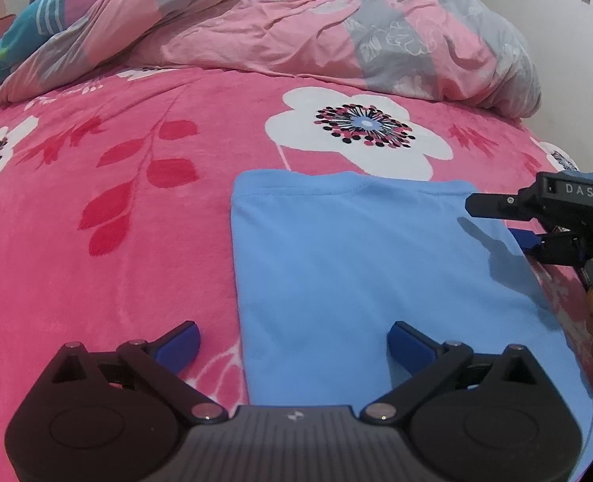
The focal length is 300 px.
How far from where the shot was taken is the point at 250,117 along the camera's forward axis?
329 mm

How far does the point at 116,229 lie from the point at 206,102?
24.0cm

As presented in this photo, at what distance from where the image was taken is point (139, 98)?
351 mm

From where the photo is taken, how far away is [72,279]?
0.494 ft

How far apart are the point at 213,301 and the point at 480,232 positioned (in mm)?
209

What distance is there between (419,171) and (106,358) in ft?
1.002

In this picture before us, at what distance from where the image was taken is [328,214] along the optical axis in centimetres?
20.4

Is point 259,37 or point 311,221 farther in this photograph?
point 259,37

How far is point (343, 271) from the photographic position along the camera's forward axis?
0.571 feet

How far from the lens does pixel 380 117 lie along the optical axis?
376 millimetres

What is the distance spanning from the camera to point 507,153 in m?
0.405

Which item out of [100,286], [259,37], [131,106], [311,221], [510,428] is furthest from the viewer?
[259,37]

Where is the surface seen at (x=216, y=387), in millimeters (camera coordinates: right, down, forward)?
(-38, 70, 125)

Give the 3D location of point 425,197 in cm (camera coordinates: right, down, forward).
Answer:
(11.0, -3.7, 23.2)

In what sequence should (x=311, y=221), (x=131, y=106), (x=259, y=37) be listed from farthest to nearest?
1. (x=259, y=37)
2. (x=131, y=106)
3. (x=311, y=221)

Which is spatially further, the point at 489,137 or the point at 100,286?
the point at 489,137

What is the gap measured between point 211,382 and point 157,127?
0.951 feet

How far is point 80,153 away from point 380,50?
1.581 feet

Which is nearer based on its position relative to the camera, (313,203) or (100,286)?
(100,286)

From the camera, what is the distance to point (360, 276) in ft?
0.567

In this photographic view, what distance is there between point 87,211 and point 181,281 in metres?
0.115

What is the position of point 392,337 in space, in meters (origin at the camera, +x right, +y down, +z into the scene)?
(0.049, 0.048, 0.138)

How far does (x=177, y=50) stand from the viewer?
449 mm
